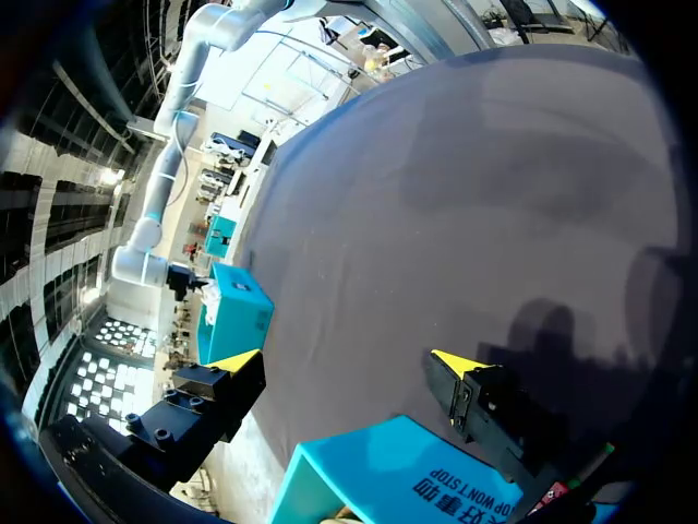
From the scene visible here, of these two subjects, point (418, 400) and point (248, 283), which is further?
point (248, 283)

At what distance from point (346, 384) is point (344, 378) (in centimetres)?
1.1

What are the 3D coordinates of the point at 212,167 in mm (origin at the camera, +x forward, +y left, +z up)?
(5074, 3660, 2710)

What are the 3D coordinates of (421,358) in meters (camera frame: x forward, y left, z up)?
(0.236, -0.084, -0.102)

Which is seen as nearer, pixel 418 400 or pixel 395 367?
pixel 418 400

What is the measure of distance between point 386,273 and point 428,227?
0.273ft

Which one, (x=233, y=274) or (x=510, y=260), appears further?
(x=233, y=274)

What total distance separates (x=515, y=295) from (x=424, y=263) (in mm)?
118

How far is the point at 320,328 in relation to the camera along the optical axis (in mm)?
386

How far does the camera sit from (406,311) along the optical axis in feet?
0.887

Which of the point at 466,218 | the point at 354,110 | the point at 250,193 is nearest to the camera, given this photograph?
the point at 466,218

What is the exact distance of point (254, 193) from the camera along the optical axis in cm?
145.1

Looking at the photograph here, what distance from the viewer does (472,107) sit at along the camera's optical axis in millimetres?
254

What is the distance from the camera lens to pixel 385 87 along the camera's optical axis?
0.454 m

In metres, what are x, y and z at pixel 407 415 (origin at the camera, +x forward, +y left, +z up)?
(0.221, -0.070, -0.171)

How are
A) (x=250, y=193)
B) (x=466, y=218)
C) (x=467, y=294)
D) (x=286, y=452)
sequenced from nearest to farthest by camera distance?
(x=467, y=294) < (x=466, y=218) < (x=286, y=452) < (x=250, y=193)

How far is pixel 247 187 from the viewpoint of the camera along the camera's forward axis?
5.329ft

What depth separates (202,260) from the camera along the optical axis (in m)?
6.625

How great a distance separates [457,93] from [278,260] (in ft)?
1.863

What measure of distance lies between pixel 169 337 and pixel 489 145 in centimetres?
929.3

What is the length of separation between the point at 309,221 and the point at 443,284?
36.9 cm

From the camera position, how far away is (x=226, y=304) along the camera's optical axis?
0.469 m

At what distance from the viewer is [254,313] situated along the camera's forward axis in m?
0.516
